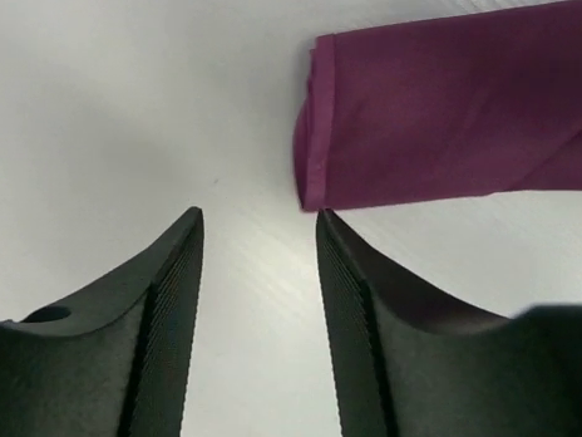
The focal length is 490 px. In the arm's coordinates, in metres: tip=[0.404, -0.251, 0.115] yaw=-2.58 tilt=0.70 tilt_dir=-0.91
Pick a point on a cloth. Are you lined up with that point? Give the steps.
Cloth: pixel (523, 98)
Spot straight below the gripper: (277, 161)
Offset right in the picture ≈ 0.109 m
Offset up in the picture ≈ 0.033 m
Picture right, in the arm's axes = (cos(yaw), sin(yaw)) = (cos(-2.58), sin(-2.58)) = (-0.846, -0.533)
Picture up, in the arm's axes = (-sin(yaw), cos(yaw)) = (0.533, -0.846)
Move = offset right × picture right + offset up × picture up = 0.109 × (-0.846, -0.533) + 0.033 × (0.533, -0.846) = (-0.075, -0.086) m
New position = tip + move = (0.404, -0.251) + (-0.075, -0.086) = (0.329, -0.337) m
Distance to move = √((-0.075)² + (-0.086)²) = 0.114 m
Lined up (within 0.02 m)? 0.114 ≥ 0.02, so no
